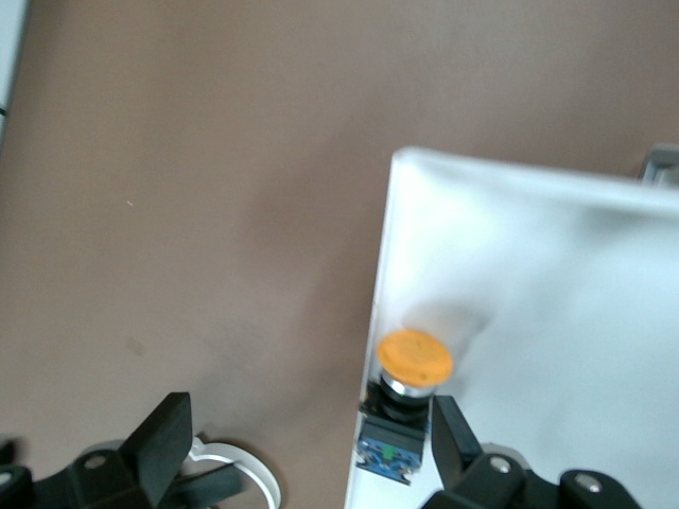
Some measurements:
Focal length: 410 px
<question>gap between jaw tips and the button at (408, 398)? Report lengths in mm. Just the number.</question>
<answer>47</answer>
